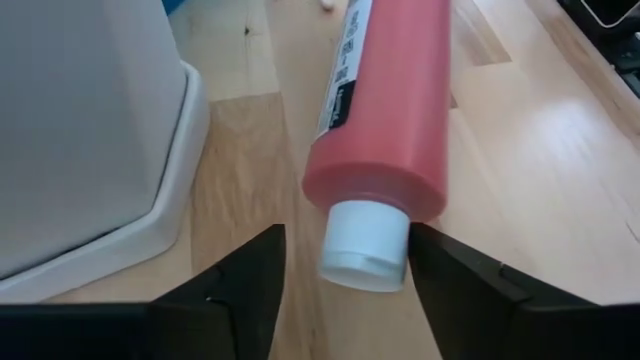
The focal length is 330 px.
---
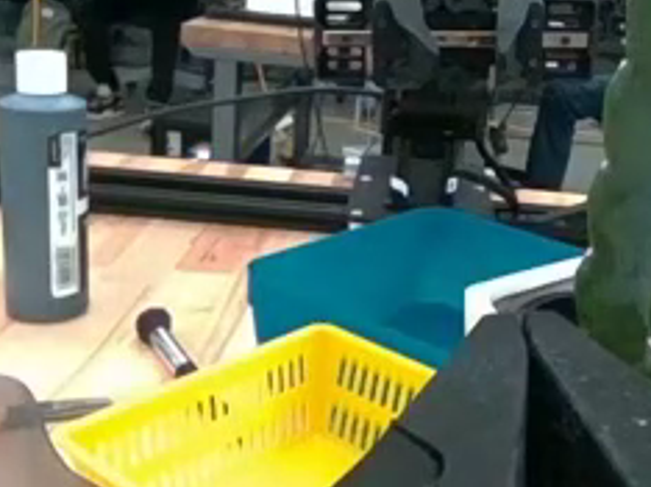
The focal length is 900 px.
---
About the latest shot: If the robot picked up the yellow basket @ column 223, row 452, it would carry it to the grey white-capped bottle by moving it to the left in the frame.
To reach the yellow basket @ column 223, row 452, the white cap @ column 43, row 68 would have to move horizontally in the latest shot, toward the right.
